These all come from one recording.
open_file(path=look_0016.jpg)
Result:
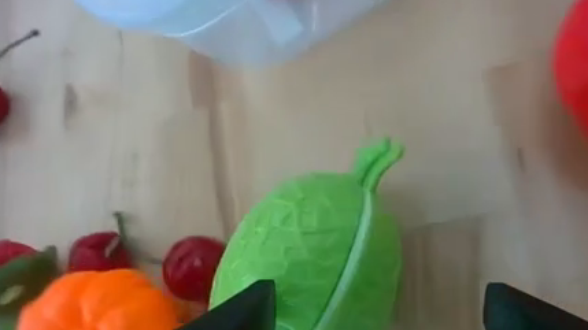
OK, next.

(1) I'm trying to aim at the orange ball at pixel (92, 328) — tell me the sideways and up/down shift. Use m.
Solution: 0.084 m to the left / 0.019 m down
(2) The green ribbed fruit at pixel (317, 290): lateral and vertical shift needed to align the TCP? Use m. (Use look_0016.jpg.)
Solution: 0.016 m to the left / 0.004 m up
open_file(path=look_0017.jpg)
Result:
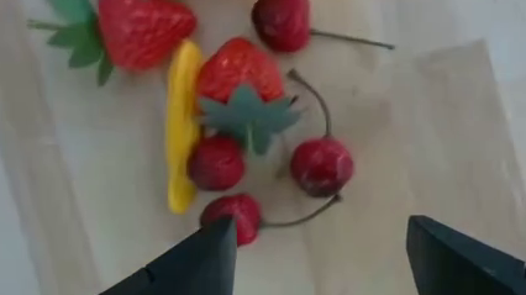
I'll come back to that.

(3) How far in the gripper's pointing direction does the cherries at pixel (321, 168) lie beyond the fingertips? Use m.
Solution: 0.042 m
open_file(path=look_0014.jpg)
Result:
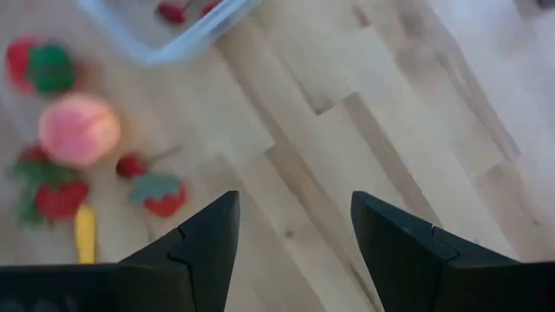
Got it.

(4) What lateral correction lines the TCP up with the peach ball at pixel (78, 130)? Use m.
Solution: 0.152 m to the left
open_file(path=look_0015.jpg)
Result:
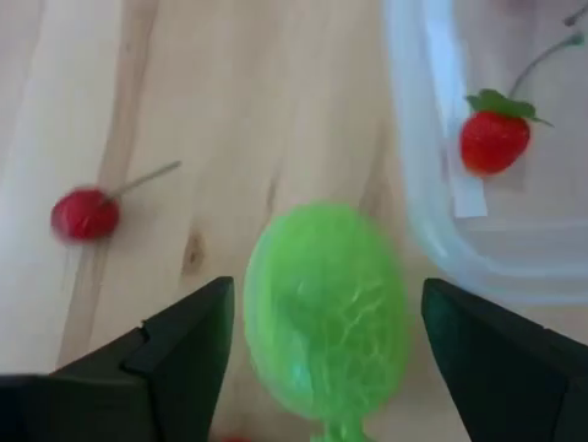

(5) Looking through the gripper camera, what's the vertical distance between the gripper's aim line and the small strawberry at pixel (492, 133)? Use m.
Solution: 0.038 m up
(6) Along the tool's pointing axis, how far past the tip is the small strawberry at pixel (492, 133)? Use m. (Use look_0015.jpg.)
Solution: 0.048 m
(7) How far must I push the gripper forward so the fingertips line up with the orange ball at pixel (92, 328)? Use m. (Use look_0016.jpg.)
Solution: 0.015 m
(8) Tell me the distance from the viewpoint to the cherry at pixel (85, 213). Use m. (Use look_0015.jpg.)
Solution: 0.152 m
